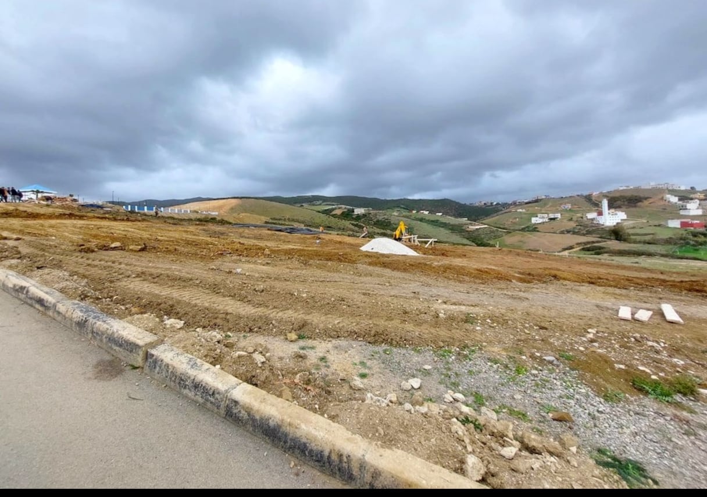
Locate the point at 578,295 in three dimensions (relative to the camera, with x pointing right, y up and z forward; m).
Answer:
(6.38, -1.32, 8.80)

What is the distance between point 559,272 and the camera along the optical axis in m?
12.6

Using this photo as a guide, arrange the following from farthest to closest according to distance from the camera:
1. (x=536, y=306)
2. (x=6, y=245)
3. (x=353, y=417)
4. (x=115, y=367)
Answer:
(x=6, y=245) > (x=536, y=306) > (x=115, y=367) > (x=353, y=417)

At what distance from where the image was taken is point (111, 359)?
136 inches

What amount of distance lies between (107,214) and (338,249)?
2461 centimetres

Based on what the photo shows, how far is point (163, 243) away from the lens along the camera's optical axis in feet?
42.1

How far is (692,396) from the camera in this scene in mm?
3309

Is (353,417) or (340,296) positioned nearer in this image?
(353,417)

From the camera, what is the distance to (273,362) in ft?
11.3

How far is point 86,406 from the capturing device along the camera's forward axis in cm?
268

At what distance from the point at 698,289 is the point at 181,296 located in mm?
15734

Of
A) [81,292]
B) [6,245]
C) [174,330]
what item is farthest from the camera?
[6,245]

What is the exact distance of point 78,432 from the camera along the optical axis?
2.37 m

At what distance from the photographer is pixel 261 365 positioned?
330 centimetres

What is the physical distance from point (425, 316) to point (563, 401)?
97.0 inches

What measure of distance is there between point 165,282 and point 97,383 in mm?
3579

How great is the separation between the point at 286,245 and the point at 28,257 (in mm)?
9855

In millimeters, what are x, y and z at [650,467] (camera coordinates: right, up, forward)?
(2148, -1579, 2246)

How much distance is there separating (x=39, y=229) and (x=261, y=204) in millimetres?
57965

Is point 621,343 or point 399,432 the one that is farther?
point 621,343

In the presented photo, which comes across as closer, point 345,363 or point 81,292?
point 345,363

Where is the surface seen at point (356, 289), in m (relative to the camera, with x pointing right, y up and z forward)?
(0.07, -0.95, 7.27)

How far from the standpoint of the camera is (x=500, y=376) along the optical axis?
3.43 m
